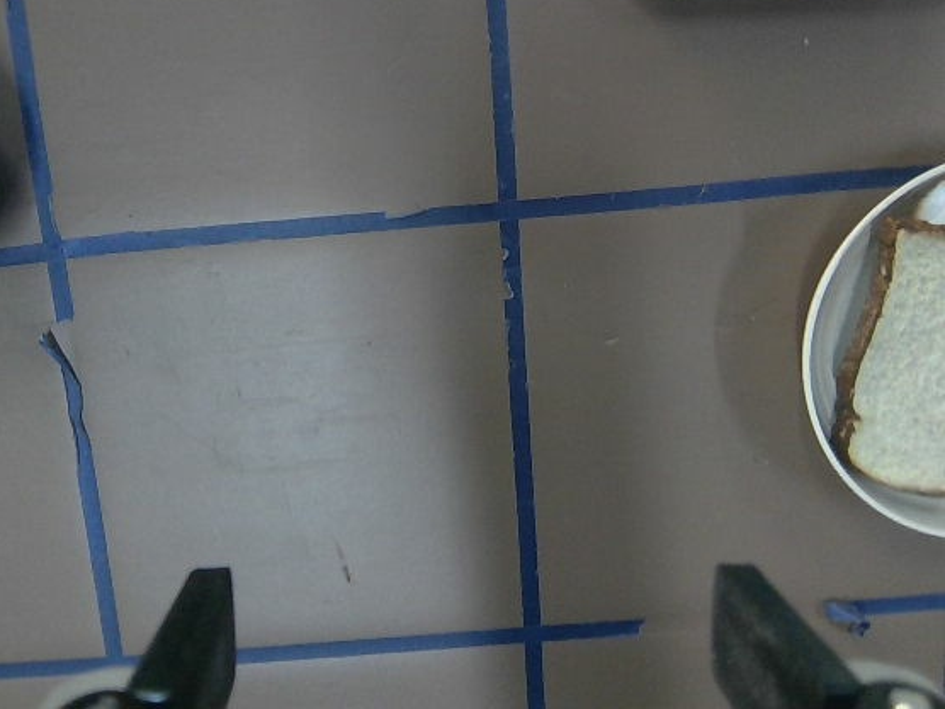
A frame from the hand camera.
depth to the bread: 0.40 metres
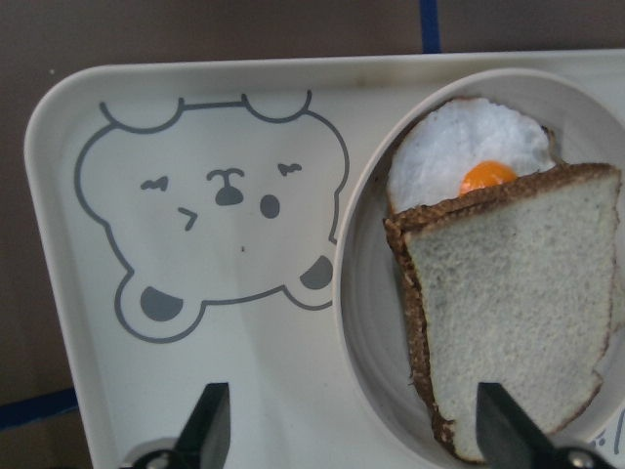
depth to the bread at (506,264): 0.19 metres
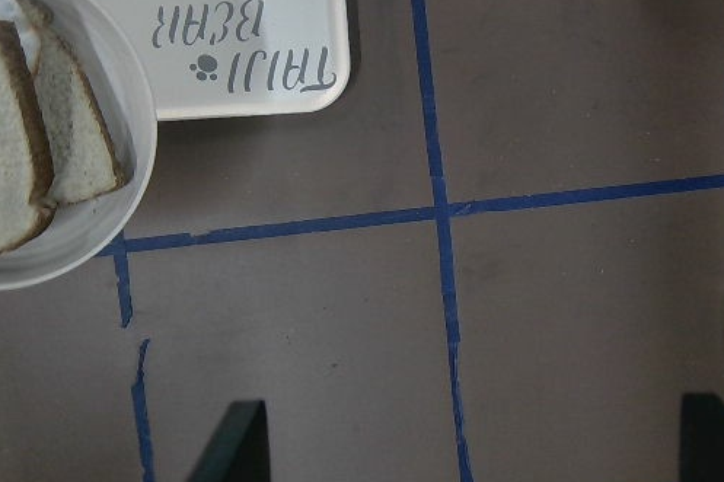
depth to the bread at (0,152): 0.36 metres
